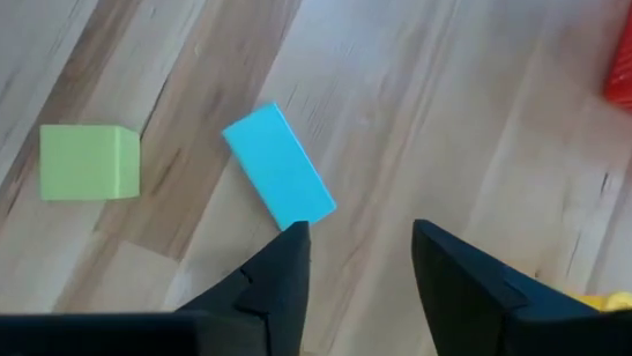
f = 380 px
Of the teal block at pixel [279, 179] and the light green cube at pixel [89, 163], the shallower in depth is the light green cube.
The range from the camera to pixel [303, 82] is 20 centimetres.
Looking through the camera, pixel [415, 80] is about 21 centimetres away.
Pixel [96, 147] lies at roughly 16 centimetres from the camera.
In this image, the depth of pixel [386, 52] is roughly 21 centimetres.
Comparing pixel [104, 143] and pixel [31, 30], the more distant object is pixel [31, 30].
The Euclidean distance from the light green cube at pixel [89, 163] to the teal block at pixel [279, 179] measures 8 centimetres.
